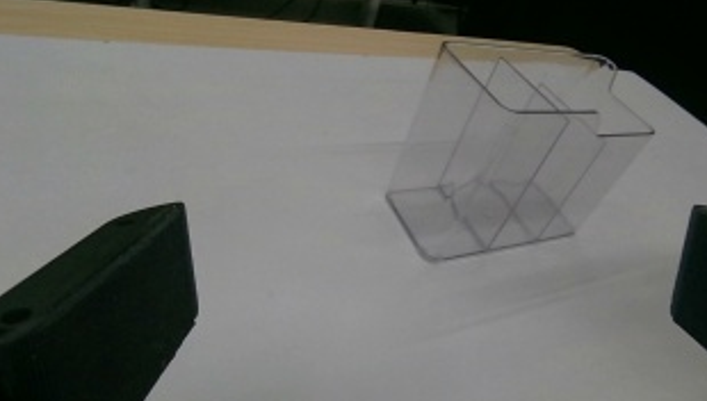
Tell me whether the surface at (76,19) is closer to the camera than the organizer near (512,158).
no
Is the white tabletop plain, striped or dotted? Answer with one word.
Plain
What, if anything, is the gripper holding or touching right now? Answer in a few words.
Nothing, its jaws are empty
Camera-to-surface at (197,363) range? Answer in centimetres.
about 20.3 cm
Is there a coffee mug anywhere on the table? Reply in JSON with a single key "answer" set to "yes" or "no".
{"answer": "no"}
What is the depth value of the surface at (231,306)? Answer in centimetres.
about 22.6 cm
